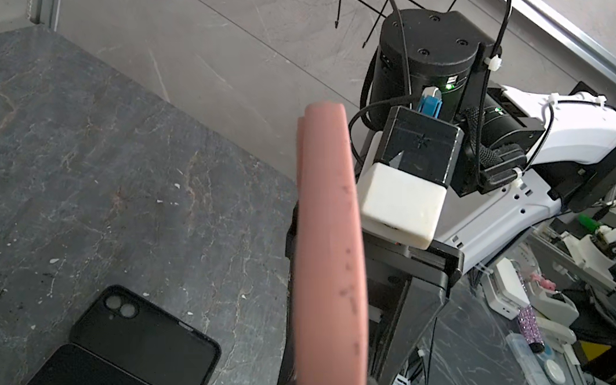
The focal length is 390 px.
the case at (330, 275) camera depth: 69 mm.
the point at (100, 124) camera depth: 642 mm.
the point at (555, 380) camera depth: 745 mm.
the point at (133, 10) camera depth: 764 mm.
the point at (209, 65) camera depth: 785 mm.
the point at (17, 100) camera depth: 596 mm.
